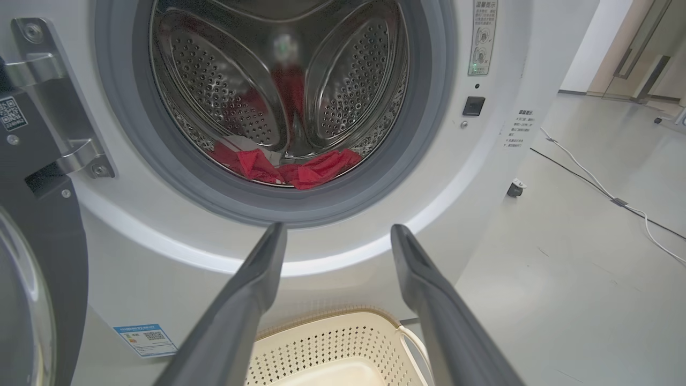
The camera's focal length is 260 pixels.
Along the camera's viewing axis, pixel <588, 356> is 22.0 inches out.
Ranking pixel <550, 246> and pixel <139, 166> by depth, the farther comes out as pixel <550, 246>.
The straight-line distance between pixel <139, 166> and pixel <588, 356> is 35.6 inches.
